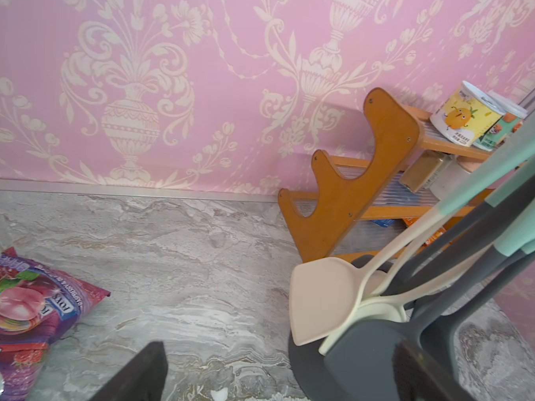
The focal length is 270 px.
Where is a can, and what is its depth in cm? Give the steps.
Pixel: (469, 112)
Opposite edges: (448, 98), (484, 132)
Size in the image = √((484 - 448)² + (132 - 98)²) = 50 px
True size ≈ 7.0 cm
Distance from the camera = focal length × true size / size in the image = 270 × 7.0 / 50 = 37.8 cm
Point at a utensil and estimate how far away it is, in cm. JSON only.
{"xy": [327, 288], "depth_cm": 31.2}
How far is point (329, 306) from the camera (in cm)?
30.0
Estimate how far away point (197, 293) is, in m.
0.399
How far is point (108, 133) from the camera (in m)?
0.419
